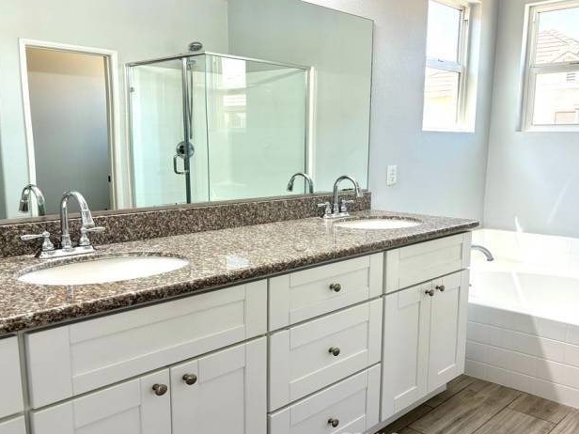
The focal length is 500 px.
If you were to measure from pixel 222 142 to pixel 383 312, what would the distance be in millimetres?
942

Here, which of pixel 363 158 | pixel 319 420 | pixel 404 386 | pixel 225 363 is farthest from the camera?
pixel 363 158

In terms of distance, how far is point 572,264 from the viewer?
10.4 feet

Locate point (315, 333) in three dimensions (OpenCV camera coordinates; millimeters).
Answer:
(83, 367, 1590)

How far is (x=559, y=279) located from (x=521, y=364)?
905 millimetres

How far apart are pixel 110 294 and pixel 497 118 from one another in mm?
3092

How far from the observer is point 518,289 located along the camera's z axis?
316 cm

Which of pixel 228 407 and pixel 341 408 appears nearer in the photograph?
pixel 228 407

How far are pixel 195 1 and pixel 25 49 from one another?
0.63m

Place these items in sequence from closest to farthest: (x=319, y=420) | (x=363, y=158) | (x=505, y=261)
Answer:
(x=319, y=420)
(x=363, y=158)
(x=505, y=261)

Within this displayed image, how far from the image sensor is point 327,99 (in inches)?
96.1

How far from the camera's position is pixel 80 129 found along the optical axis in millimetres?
1616

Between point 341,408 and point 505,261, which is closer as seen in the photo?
point 341,408

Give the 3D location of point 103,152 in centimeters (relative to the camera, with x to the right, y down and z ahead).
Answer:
(-60, -21, 167)

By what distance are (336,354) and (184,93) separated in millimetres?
1098

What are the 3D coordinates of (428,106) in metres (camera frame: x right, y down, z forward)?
(0.87, -0.69, 3.11)

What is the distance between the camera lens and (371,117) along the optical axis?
8.45 ft

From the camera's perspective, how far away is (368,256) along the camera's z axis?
1.74 metres

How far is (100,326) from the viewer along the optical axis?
3.67ft

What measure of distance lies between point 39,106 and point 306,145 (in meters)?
1.21

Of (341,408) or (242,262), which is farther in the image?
(341,408)

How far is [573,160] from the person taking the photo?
3127 millimetres

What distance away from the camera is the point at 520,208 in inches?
135
